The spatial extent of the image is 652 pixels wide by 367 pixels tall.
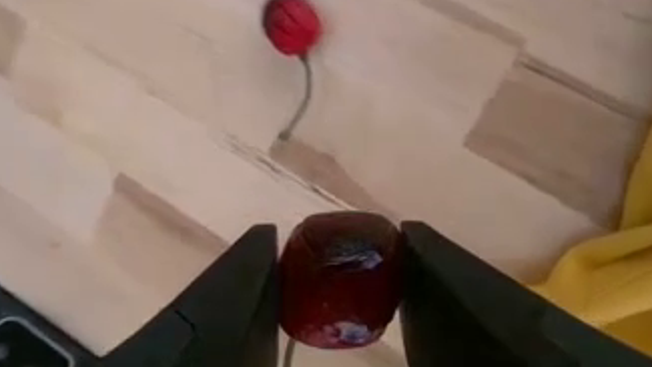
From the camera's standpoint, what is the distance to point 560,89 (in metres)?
0.231

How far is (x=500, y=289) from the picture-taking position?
0.082m

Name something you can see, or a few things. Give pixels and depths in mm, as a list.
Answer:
- cherry (336, 277): 97 mm

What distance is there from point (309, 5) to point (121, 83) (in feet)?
0.304

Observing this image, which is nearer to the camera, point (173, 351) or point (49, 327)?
point (173, 351)

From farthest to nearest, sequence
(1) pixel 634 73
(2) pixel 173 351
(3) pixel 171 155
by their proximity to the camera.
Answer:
(3) pixel 171 155, (1) pixel 634 73, (2) pixel 173 351

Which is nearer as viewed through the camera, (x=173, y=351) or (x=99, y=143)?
(x=173, y=351)

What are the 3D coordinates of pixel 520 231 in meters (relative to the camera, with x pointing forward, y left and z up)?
(0.248, -0.071, -0.017)

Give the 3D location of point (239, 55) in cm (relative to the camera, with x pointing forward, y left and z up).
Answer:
(25.9, 3.5, 5.2)

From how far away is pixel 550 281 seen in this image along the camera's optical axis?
9.44 inches

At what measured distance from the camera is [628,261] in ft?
0.737

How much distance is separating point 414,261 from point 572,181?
0.535 ft

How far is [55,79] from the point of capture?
0.285 meters

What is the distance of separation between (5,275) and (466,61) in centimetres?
24.8

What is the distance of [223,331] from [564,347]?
3.4 cm

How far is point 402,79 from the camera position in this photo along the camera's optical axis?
0.244 m

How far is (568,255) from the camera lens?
23.8 cm

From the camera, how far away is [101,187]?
0.293m
